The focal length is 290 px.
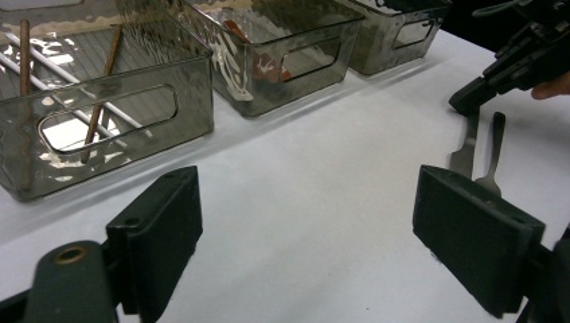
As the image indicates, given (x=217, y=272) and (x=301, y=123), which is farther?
(x=301, y=123)

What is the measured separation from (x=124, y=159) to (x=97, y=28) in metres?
0.257

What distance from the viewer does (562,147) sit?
12.73 inches

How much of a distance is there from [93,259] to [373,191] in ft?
0.702

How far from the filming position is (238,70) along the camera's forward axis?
0.258 m

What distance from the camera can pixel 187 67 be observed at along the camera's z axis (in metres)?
0.206

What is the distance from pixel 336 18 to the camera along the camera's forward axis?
33.5 cm

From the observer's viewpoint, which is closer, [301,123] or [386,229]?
[386,229]

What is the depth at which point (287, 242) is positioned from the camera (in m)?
0.201

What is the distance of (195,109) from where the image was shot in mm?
236

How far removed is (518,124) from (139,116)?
41.9 centimetres

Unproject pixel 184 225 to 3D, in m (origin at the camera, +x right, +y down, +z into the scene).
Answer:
(-0.029, 0.019, 0.085)

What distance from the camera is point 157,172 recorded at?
9.00 inches

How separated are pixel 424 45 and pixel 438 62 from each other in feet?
0.138

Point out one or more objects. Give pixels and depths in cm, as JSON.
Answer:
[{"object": "knife", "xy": [465, 150], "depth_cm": 29.4}]

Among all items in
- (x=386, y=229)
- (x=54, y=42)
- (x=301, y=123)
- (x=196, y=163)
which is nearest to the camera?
(x=386, y=229)

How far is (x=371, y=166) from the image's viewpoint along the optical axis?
0.863 ft

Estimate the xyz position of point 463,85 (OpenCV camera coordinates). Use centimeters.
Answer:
(24.3, -10.4, 39.5)
